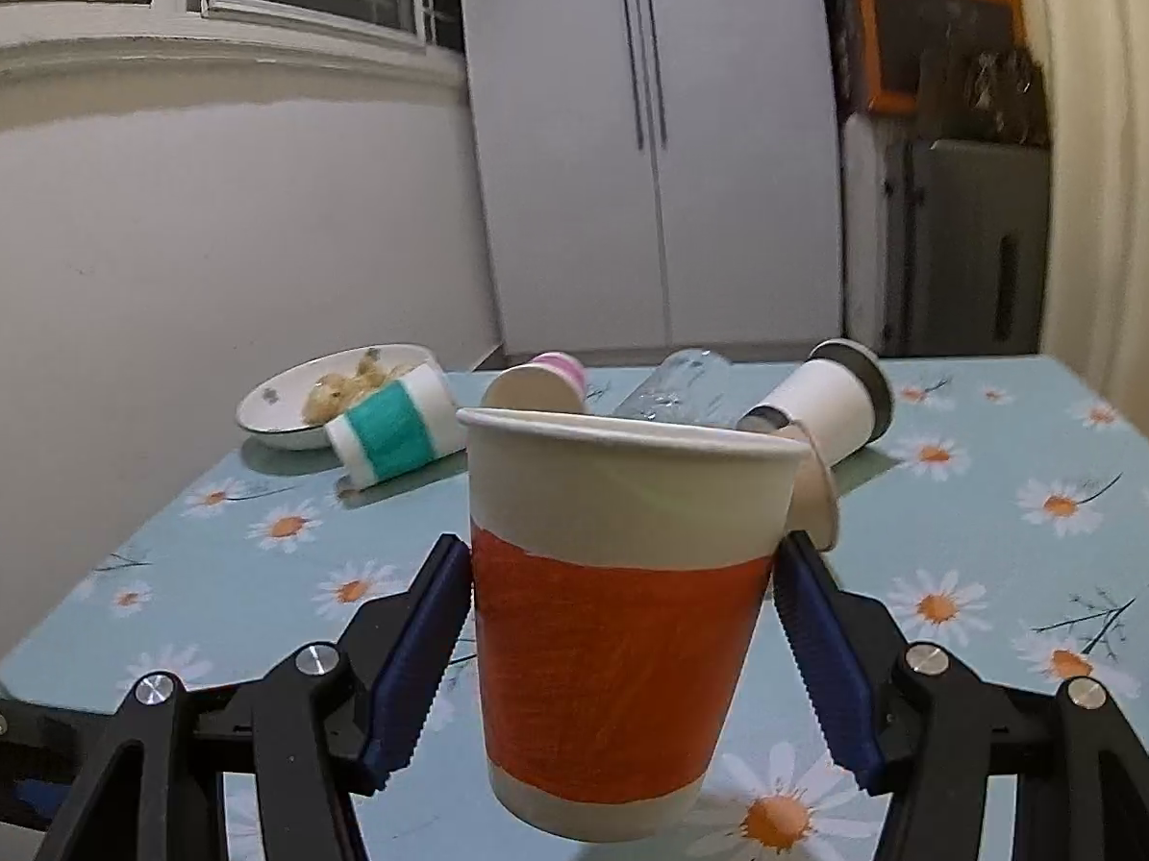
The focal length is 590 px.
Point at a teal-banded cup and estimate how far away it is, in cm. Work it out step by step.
Position in the image: (403, 426)
Edge pixels: (379, 390), (414, 469)
Span in the image = sqrt((414 - 379)^2 + (469 - 390)^2) = 86 px
True span: about 6.1 cm
Depth = focal length * true span / span in the image = 590 * 6.1 / 86 = 41.8 cm
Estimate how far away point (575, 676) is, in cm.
9.8
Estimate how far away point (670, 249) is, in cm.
159.8
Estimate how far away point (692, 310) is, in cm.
166.1
